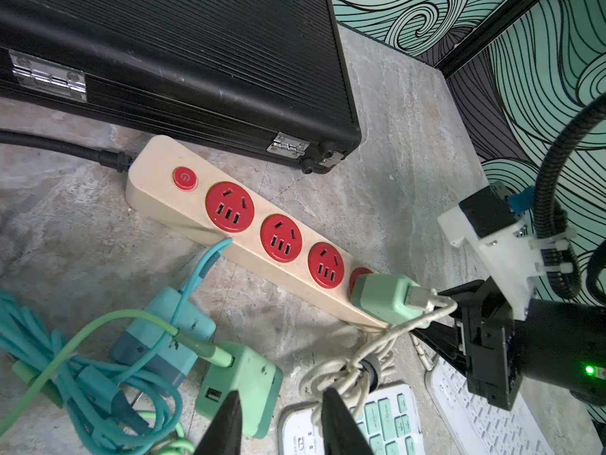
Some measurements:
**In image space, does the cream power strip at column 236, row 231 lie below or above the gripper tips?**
Above.

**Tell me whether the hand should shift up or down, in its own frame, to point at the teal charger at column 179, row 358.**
Down.

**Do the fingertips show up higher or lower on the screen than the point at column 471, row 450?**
Higher.

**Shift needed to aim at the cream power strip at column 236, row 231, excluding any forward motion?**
Left 33 millimetres, up 8 millimetres.

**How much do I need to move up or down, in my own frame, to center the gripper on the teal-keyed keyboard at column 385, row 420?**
Down 149 millimetres.

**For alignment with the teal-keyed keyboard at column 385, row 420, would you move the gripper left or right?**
Right.

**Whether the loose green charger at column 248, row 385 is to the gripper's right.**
No.

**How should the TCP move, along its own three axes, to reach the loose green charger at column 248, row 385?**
Left 20 millimetres, down 53 millimetres, forward 44 millimetres.

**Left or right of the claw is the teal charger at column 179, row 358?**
Left.

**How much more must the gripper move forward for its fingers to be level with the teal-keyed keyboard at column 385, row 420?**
85 millimetres.

